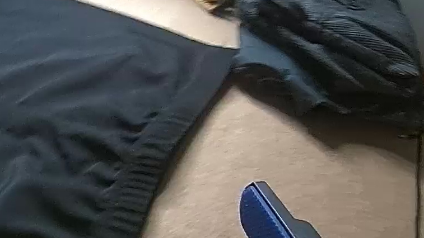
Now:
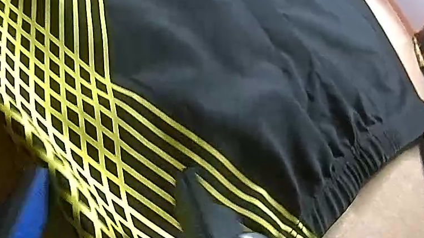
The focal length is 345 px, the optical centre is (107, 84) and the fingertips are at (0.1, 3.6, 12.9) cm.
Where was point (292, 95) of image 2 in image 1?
[39, 172]
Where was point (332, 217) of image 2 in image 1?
[130, 235]
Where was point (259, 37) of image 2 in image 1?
[1, 143]
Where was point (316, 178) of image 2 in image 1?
[87, 221]
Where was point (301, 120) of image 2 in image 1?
[49, 189]
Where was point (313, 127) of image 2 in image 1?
[69, 182]
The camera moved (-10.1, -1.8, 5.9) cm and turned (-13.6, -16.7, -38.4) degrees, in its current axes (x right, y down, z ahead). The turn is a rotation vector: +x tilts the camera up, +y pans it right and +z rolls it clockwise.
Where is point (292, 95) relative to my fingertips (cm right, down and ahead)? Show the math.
Match in image 1: (39, 172)
Lens distortion: too large to triangulate
Estimated depth: about 18.2 cm
Right of the camera: about 10.9 cm
Down from the camera: about 0.7 cm
From the fingertips = (right, down, depth) - fingertips = (10.9, 0.7, 18.2) - (0.1, 3.6, 12.9) = (10.8, -2.9, 5.3) cm
Between the fingers? no
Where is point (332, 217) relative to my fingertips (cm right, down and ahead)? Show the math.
Match in image 1: (130, 235)
Lens distortion: too large to triangulate
Estimated depth: about 15.3 cm
Right of the camera: about 12.7 cm
Down from the camera: about 7.5 cm
From the fingertips = (right, down, depth) - fingertips = (12.7, 7.5, 15.3) - (0.1, 3.6, 12.9) = (12.6, 3.9, 2.4) cm
Between the fingers? no
